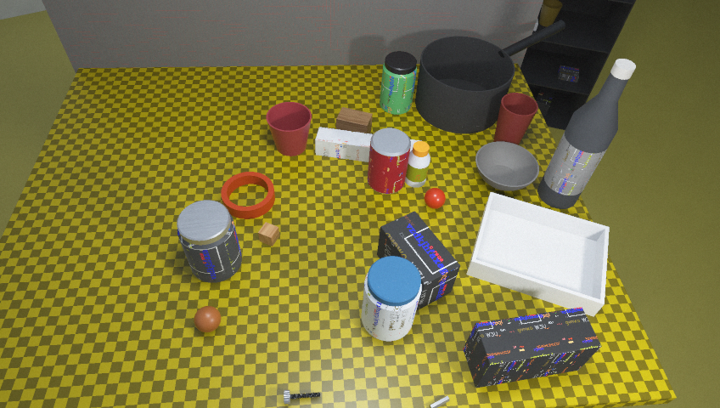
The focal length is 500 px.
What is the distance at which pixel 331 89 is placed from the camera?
1171 mm

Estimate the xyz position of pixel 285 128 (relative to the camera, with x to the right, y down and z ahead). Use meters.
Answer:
(-0.155, -0.157, 1.047)

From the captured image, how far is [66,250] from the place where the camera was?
85.9 cm

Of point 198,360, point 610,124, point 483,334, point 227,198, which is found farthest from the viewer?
point 227,198

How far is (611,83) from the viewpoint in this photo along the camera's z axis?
77.7cm

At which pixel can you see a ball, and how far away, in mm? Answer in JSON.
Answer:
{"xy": [207, 319], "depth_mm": 749}

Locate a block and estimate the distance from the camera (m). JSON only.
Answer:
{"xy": [354, 121], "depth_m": 1.030}

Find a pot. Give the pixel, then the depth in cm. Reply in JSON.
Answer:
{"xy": [470, 74], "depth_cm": 119.3}

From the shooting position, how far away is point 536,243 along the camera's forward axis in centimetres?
90.9

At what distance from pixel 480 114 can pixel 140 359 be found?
30.67 inches

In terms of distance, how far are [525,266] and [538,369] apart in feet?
0.66

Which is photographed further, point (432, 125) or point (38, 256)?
point (432, 125)

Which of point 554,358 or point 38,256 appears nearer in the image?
point 554,358

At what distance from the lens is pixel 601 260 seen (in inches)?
33.58

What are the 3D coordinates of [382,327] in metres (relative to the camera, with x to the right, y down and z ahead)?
(0.033, 0.183, 0.742)

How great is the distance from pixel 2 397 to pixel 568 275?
888mm

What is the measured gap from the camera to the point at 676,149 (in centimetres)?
233.6

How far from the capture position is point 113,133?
1.04 m

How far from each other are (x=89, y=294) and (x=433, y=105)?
737mm

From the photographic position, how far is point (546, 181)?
3.127ft
